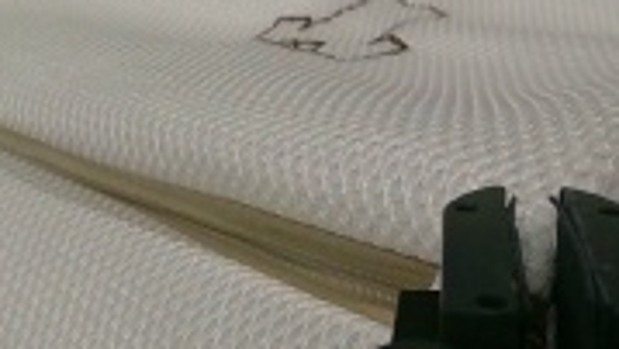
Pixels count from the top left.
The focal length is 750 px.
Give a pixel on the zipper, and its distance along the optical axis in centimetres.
164,198, 20.0 cm
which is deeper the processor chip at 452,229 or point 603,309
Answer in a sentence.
The camera can't see the processor chip from here.
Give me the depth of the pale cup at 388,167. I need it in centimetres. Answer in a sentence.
The camera can't see the pale cup from here.
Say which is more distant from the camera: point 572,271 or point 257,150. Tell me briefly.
point 257,150
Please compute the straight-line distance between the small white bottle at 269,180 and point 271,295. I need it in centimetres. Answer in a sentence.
I don't see any small white bottle in this image.
